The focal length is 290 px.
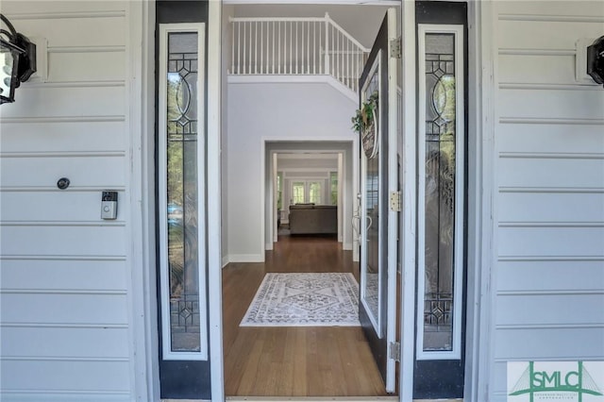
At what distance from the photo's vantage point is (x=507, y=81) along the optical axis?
4.66 feet

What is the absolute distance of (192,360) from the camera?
1553 mm

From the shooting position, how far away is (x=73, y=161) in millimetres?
1475

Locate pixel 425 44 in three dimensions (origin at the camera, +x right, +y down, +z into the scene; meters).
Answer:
(0.64, -0.81, 1.51)

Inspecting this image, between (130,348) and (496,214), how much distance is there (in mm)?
1931

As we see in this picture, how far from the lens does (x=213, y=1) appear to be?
1510 millimetres

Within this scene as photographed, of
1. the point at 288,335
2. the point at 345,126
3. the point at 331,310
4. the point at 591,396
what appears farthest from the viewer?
the point at 345,126

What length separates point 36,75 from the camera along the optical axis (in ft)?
4.77

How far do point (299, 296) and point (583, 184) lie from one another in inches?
106

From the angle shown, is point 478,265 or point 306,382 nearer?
point 478,265

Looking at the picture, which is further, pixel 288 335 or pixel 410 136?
pixel 288 335

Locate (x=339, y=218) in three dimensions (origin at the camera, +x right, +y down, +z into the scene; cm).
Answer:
(94, 44, 733)

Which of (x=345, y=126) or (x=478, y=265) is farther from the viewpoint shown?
(x=345, y=126)

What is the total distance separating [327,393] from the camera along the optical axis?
5.45 ft

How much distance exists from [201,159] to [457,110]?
136 centimetres

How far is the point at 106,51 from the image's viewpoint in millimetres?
1462

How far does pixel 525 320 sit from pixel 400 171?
956 mm

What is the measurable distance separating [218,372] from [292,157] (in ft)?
36.3

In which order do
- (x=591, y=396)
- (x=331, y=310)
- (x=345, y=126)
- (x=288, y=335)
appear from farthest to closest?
(x=345, y=126) → (x=331, y=310) → (x=288, y=335) → (x=591, y=396)

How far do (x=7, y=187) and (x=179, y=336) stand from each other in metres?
1.17

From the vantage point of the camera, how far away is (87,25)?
147cm

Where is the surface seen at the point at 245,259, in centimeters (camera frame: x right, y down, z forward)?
(-100, 104, 520)

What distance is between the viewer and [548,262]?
1437mm
